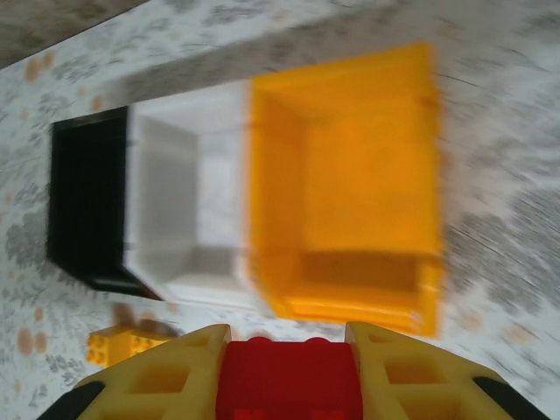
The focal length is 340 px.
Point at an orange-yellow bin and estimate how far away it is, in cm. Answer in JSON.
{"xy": [346, 245], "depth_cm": 28.2}
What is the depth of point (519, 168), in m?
0.233
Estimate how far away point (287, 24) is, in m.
0.320
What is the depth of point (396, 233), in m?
0.265
